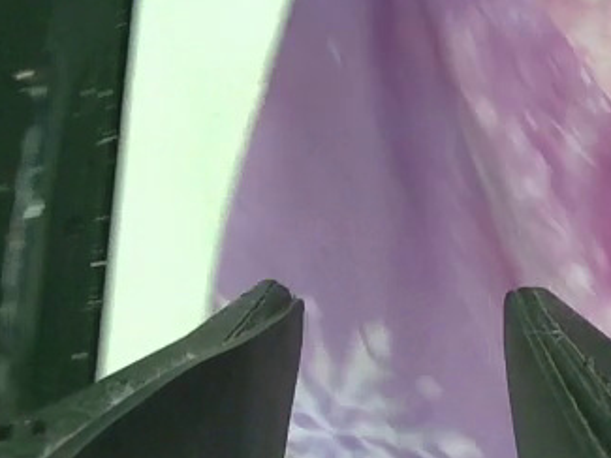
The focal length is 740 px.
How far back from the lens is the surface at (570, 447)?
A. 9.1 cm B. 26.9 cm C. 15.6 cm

A.

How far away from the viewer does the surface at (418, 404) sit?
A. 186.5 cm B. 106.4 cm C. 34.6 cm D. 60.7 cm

C.

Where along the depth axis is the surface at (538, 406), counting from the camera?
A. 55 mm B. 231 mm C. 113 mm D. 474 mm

C.

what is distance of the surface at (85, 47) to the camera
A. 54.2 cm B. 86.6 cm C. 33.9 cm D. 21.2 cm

A.

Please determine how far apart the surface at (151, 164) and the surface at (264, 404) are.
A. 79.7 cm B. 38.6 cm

B.

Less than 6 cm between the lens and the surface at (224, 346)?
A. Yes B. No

B.

